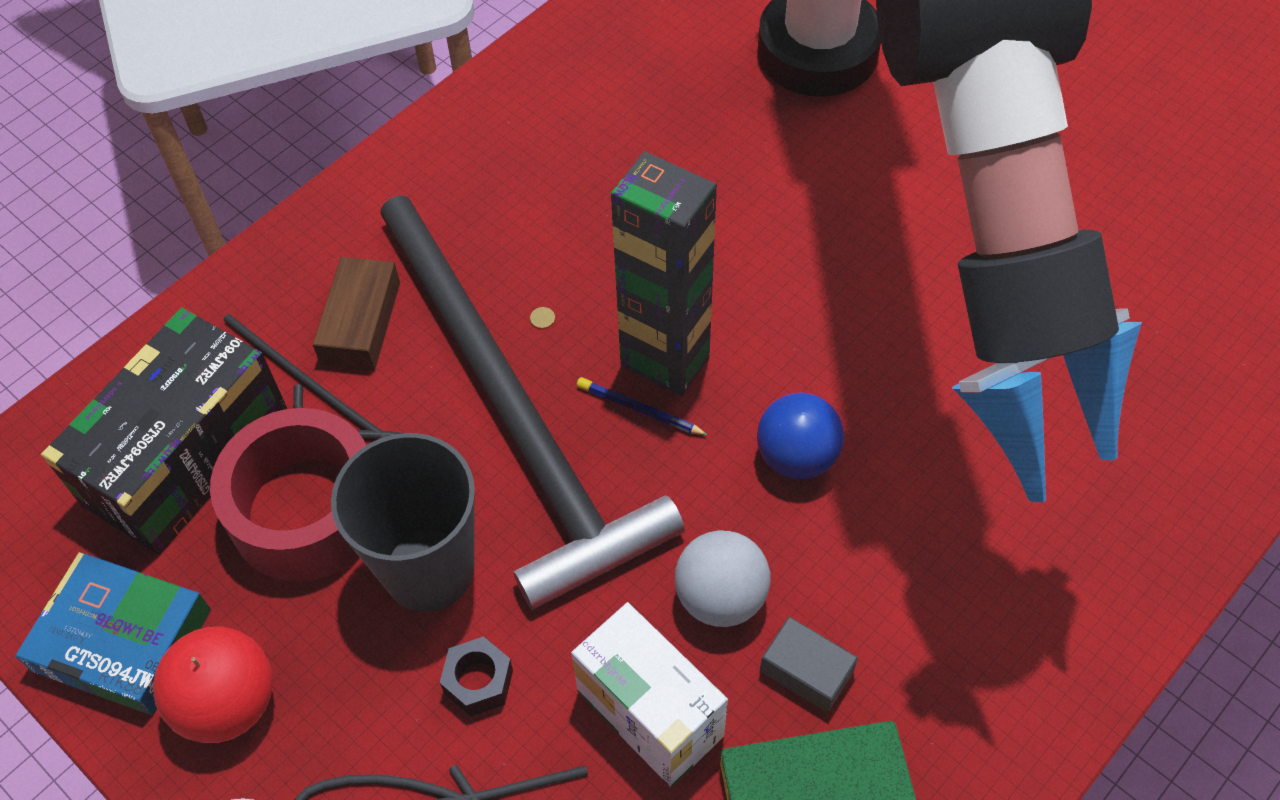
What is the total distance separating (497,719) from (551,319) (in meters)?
0.295

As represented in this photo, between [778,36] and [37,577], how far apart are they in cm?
66.9

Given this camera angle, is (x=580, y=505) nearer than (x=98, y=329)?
Yes

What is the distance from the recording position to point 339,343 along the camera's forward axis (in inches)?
38.05

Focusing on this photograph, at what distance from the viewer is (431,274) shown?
0.998 m

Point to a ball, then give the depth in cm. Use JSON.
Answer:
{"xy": [800, 435], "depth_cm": 89.0}

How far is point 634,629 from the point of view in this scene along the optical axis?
31.79 inches

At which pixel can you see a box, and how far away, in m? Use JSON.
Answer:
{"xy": [163, 429], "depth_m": 0.879}

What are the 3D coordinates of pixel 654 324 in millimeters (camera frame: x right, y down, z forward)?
(9, -49, 913)

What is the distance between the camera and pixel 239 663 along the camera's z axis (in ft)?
2.668

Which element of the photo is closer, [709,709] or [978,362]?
[709,709]

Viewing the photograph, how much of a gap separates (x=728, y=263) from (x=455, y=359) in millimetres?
212

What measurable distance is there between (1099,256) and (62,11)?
218.1cm

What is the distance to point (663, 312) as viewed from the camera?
2.935ft

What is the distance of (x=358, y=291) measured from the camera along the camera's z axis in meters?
0.989

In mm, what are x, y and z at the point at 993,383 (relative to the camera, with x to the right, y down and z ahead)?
(169, -8, 667)

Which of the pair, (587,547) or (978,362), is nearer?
(587,547)

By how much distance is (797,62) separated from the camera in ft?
3.565

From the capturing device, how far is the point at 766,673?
859 mm
